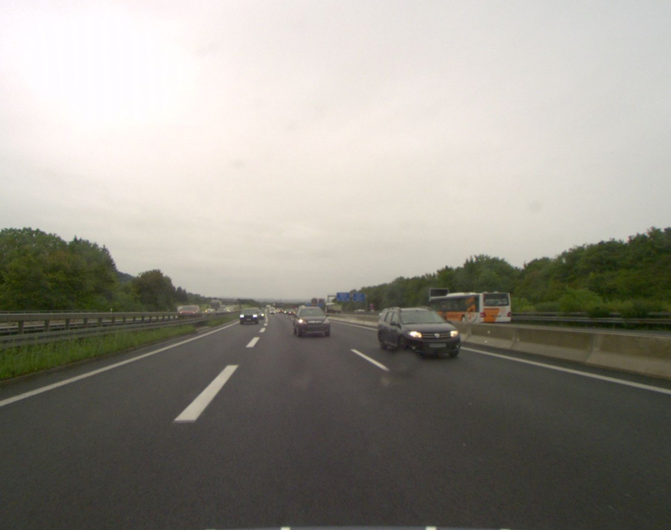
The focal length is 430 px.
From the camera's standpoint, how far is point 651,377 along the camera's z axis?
30.4 ft

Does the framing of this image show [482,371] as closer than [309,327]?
Yes

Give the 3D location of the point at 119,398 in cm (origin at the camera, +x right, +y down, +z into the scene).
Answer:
(-429, 262, 778)

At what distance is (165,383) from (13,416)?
325 cm

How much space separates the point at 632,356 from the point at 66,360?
1458 centimetres

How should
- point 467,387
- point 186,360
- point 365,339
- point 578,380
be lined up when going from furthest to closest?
point 365,339 → point 186,360 → point 578,380 → point 467,387

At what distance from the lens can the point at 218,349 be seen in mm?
17144

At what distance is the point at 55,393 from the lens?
325 inches

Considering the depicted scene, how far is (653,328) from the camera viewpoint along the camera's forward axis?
30075 mm

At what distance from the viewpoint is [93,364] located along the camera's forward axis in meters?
13.0

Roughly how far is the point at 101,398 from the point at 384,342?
9.91m

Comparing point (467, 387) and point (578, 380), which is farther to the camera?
point (578, 380)

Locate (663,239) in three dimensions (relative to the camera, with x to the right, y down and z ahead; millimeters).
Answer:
(43261, -2848, 64537)

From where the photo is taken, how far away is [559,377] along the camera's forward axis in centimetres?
999

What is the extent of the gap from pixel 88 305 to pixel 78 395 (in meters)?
52.0

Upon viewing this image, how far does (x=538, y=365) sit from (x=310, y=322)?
44.7ft

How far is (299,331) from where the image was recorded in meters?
24.1

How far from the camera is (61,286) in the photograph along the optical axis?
166 ft

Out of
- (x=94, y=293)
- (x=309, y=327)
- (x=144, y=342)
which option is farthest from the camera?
(x=94, y=293)

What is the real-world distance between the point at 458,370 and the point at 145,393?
747 cm

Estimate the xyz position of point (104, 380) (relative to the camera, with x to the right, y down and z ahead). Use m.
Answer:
(-5.82, 2.87, 9.88)

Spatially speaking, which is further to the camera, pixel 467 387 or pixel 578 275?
pixel 578 275

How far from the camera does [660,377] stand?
29.8 feet
